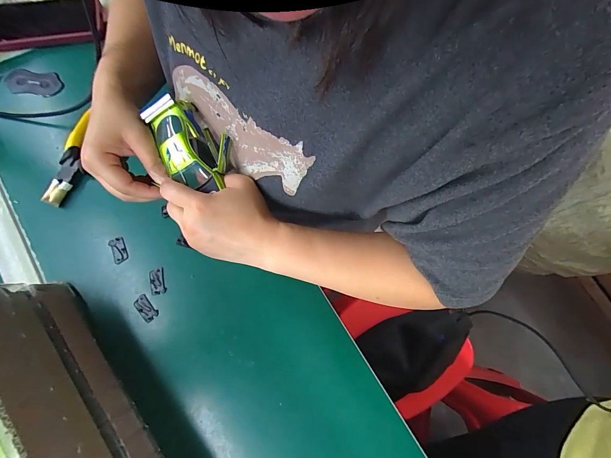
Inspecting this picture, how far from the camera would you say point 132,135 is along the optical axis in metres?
0.306

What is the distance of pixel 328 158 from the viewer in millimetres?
242

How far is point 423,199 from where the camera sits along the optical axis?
0.218 metres

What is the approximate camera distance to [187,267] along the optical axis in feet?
1.358

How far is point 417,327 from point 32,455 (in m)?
0.592

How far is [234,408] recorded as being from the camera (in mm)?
377

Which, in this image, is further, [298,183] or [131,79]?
[131,79]

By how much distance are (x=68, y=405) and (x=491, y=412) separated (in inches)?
31.99

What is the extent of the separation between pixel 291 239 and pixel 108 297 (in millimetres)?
267

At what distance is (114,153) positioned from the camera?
0.303 metres

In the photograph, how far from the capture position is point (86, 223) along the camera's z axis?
419 mm

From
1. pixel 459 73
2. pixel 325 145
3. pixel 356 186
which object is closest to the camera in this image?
pixel 459 73

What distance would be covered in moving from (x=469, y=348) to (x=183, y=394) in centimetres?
60.8

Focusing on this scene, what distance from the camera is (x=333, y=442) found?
37.1 centimetres

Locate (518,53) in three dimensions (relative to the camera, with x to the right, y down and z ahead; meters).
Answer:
(0.096, -0.080, 0.140)

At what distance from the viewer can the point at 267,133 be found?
0.880 feet

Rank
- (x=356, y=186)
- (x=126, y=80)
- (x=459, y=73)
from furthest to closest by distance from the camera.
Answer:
(x=126, y=80), (x=356, y=186), (x=459, y=73)

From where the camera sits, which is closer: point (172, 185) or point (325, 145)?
point (325, 145)

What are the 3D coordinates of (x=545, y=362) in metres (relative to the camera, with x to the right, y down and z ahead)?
(0.873, 0.485, 1.144)

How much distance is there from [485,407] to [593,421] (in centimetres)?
22.2

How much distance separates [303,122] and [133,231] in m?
0.305

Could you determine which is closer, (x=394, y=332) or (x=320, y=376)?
(x=320, y=376)

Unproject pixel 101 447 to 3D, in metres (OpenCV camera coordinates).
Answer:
(-0.191, 0.204, 0.287)
